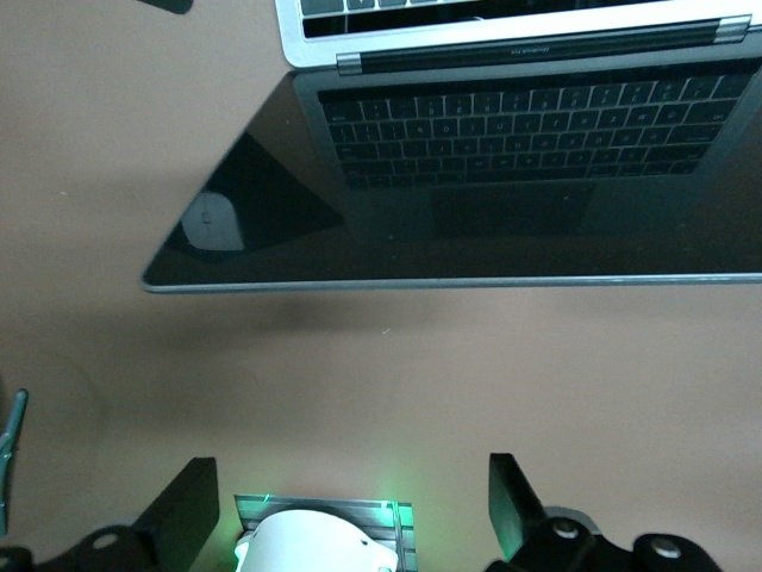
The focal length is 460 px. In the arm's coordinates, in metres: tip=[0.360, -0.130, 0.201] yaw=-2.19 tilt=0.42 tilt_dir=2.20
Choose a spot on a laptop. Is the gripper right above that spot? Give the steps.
Laptop: pixel (573, 169)
Going straight down, the gripper lands at: (409, 244)
Offset right in the picture ≈ 0.073 m
Offset up in the picture ≈ 0.091 m
Picture right, in the arm's axes = (cos(yaw), sin(yaw)) = (cos(-2.19), sin(-2.19)) = (-0.580, -0.814)
Picture up, in the arm's axes = (-sin(yaw), cos(yaw)) = (0.814, -0.580)
Move = offset right × picture right + offset up × picture up = 0.073 × (-0.580, -0.814) + 0.091 × (0.814, -0.580) = (0.032, -0.112) m
Goal = tip + move = (0.360, -0.130) + (0.032, -0.112) = (0.392, -0.242) m
Length of the move = √(0.032² + (-0.112)²) = 0.116 m
Lined up (within 0.02 m)? 0.116 ≥ 0.02, so no
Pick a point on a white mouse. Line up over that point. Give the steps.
White mouse: pixel (294, 541)
Going straight down, the gripper lands at: (409, 244)
Offset right in the picture ≈ -0.112 m
Offset up in the picture ≈ -0.315 m
Picture right, in the arm's axes = (cos(yaw), sin(yaw)) = (cos(-2.19), sin(-2.19)) = (-0.580, -0.814)
Picture up, in the arm's axes = (-sin(yaw), cos(yaw)) = (0.814, -0.580)
Move = offset right × picture right + offset up × picture up = -0.112 × (-0.580, -0.814) + (-0.315) × (0.814, -0.580) = (-0.191, 0.274) m
Goal = tip + move = (0.360, -0.130) + (-0.191, 0.274) = (0.169, 0.144) m
Length of the move = √((-0.191)² + 0.274²) = 0.334 m
Already lined up (within 0.02 m)? 0.334 ≥ 0.02, so no
